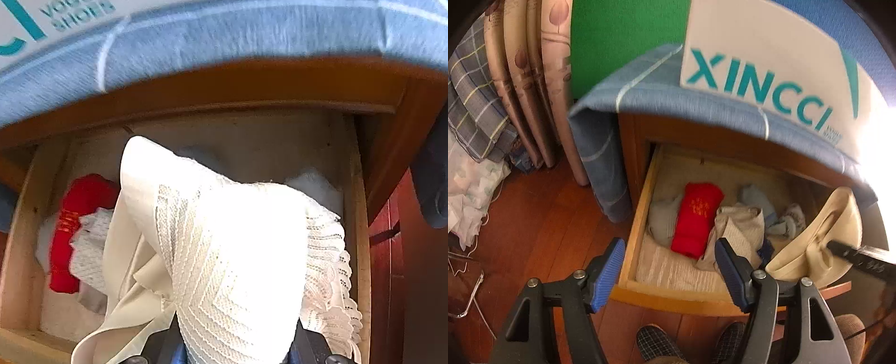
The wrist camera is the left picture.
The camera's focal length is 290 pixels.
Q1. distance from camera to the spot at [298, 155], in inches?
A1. 11.8in.

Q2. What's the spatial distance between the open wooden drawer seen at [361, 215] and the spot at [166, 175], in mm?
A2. That's roughly 156mm.

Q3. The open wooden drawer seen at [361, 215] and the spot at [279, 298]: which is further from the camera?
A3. The open wooden drawer seen at [361, 215] is the farther one.

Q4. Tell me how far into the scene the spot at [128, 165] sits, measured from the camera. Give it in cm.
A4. 10.1cm from the camera.

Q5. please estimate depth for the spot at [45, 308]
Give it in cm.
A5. 28.7cm or so.

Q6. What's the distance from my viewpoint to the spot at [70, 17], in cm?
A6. Depth: 9.3cm.

